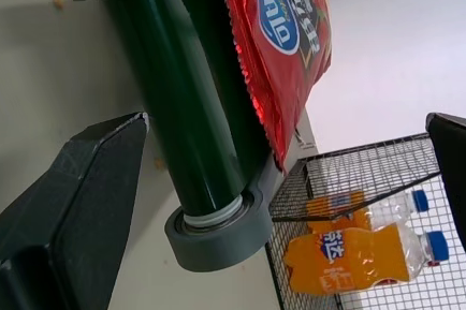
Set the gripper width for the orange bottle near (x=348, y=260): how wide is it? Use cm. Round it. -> 6
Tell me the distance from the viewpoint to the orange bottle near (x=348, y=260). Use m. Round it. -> 0.42
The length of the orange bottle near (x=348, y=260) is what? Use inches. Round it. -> 6
